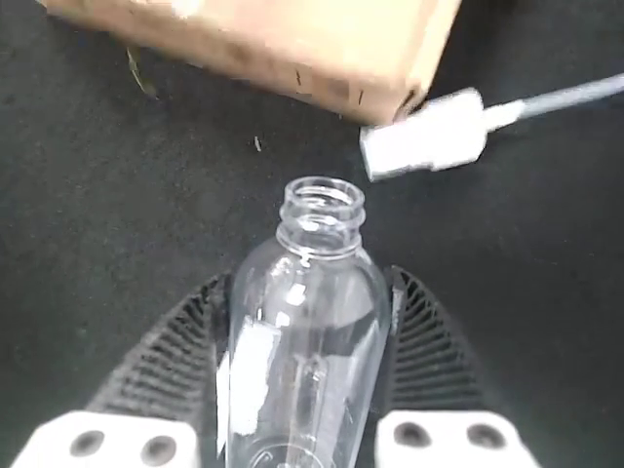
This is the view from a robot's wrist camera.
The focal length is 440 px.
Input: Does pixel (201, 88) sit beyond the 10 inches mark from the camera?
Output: no
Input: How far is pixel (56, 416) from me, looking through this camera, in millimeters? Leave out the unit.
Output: 190
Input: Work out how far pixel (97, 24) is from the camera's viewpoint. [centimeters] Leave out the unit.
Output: 17.5
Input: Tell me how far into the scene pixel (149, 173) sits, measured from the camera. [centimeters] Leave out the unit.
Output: 18.5
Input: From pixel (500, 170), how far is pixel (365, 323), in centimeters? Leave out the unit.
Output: 10.2
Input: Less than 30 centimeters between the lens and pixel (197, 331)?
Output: yes
